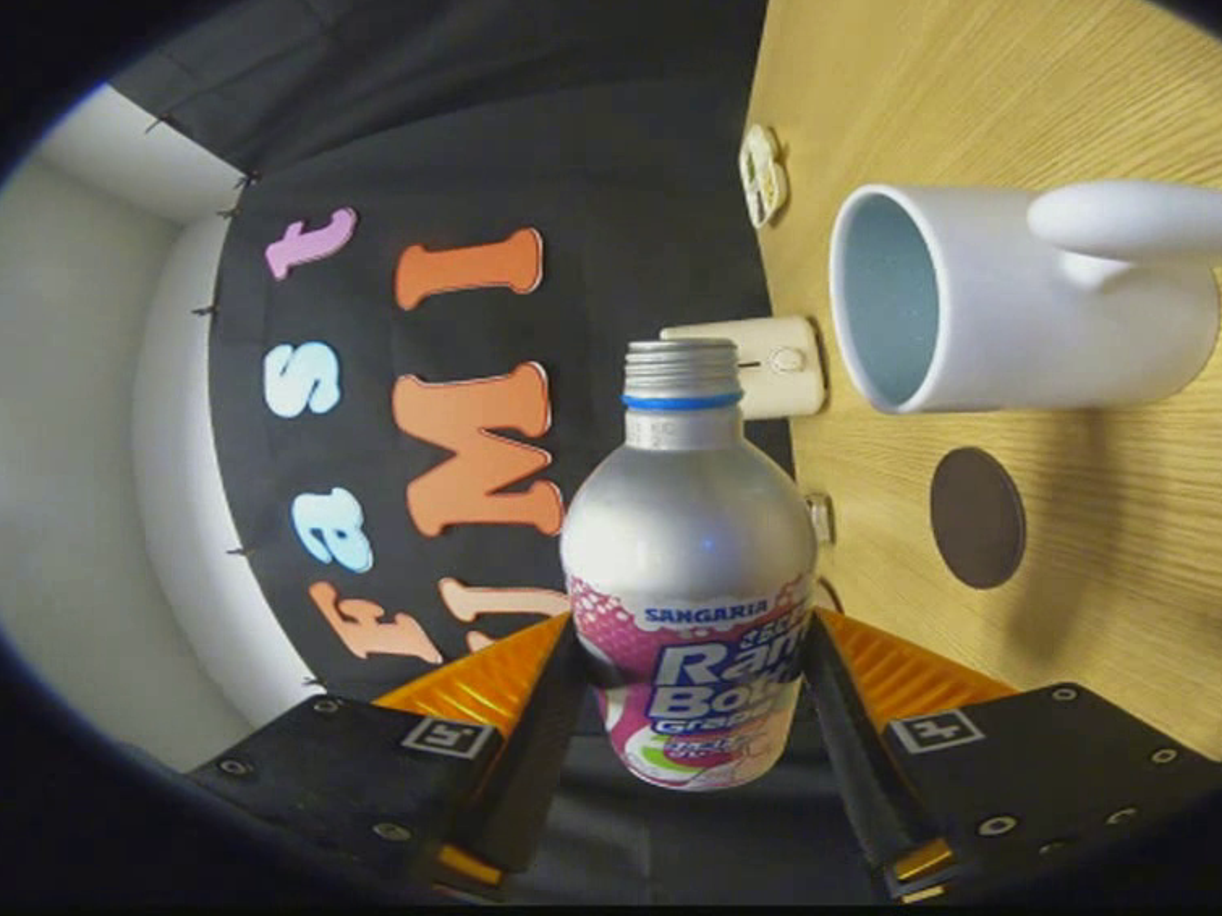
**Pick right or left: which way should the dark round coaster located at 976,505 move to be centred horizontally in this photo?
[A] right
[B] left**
[B] left

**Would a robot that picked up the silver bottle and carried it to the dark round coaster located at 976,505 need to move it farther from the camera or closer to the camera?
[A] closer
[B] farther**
[B] farther

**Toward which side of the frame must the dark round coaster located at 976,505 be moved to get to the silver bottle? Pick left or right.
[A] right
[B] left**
[B] left

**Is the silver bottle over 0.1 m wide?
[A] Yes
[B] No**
[B] No

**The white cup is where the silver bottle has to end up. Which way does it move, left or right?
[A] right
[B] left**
[A] right

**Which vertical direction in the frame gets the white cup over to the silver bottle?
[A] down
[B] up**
[A] down

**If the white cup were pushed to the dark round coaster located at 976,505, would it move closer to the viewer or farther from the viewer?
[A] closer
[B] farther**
[B] farther

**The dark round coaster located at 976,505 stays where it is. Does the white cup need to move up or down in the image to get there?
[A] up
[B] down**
[B] down

